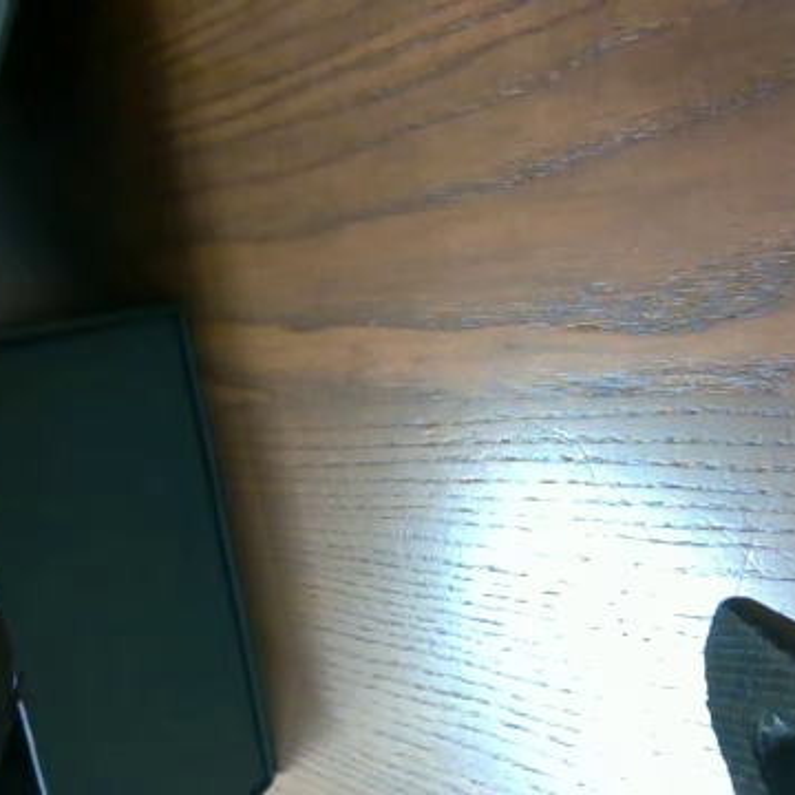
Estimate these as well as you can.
Picture the gripper moving 9 inches forward the way it points: would its fingertips end up short of the box at x=73, y=396?
(A) No (B) Yes

A

Which sideways direction is toward the box at x=73, y=396 for the gripper, left or right?
(A) left (B) right

A

